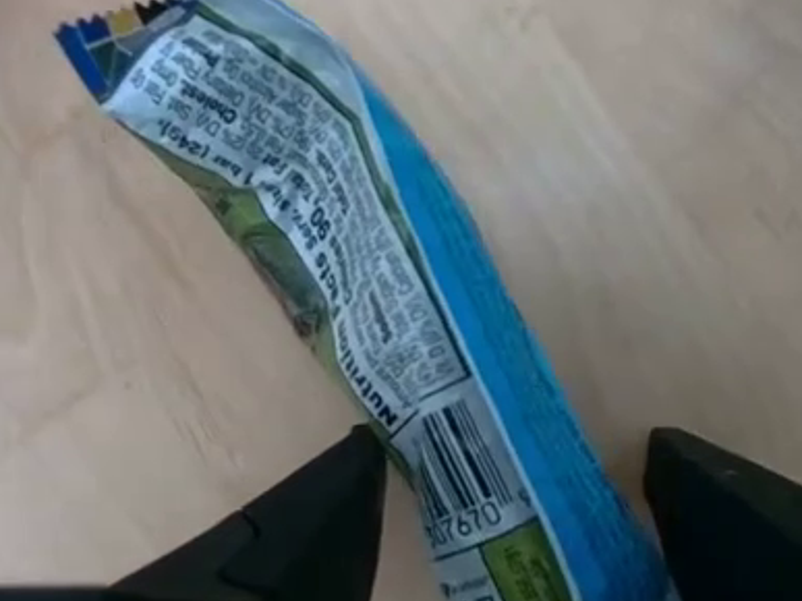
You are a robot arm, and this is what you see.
the blue bar seen at column 390, row 355 lateral side relative to the gripper - left
Up/down to aim the fingers at the blue bar seen at column 390, row 355 (camera frame) - up
camera-to-blue bar seen at column 390, row 355 distance - 0.08 metres
